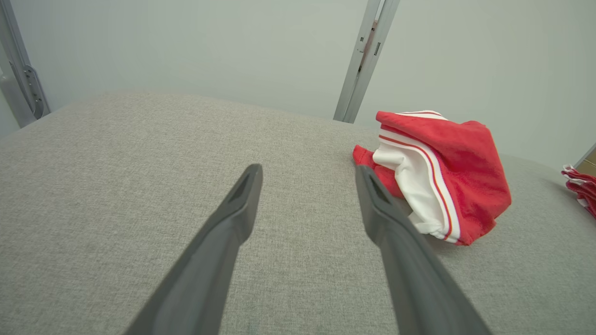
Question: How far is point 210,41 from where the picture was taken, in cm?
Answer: The camera sees point 210,41 at a depth of 64 centimetres.

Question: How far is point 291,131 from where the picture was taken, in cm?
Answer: The camera sees point 291,131 at a depth of 37 centimetres.

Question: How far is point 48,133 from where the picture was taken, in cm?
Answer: The camera sees point 48,133 at a depth of 28 centimetres.

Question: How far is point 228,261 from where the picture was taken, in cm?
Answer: The camera sees point 228,261 at a depth of 7 centimetres.

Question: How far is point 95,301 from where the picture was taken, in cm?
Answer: The camera sees point 95,301 at a depth of 15 centimetres.

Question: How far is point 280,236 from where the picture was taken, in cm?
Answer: The camera sees point 280,236 at a depth of 22 centimetres.

